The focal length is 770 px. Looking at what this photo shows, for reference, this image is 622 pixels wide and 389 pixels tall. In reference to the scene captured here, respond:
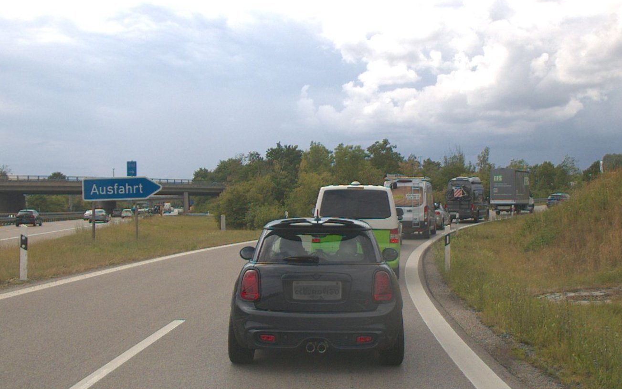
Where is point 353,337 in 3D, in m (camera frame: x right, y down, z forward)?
(0.39, 1.26, 7.13)

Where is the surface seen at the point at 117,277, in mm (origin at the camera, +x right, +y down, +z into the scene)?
(-4135, 1689, 16444)

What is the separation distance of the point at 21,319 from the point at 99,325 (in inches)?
50.3

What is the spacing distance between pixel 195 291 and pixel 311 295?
7.10 meters

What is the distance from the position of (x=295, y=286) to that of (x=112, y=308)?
17.5 ft

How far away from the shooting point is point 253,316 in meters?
7.30

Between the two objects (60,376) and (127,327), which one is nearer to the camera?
(60,376)

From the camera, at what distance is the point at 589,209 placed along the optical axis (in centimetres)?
2573

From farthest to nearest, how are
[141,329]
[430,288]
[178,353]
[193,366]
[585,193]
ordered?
[585,193]
[430,288]
[141,329]
[178,353]
[193,366]

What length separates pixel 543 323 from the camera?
948 cm

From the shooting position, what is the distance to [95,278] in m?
16.1

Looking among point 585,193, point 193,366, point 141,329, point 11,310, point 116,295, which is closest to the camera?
point 193,366

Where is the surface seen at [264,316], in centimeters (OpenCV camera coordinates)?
(-44, 108, 719)

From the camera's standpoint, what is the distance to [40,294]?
13.3 metres

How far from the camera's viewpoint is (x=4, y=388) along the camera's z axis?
6633mm

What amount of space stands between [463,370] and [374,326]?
1.02 m

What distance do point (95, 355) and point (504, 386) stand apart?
4.16 metres

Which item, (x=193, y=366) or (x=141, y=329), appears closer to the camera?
(x=193, y=366)

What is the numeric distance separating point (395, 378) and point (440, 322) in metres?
3.59

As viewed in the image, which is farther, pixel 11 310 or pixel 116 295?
pixel 116 295

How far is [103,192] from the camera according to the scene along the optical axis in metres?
34.2

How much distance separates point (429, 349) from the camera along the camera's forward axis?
844 cm

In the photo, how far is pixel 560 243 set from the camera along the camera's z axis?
2425cm
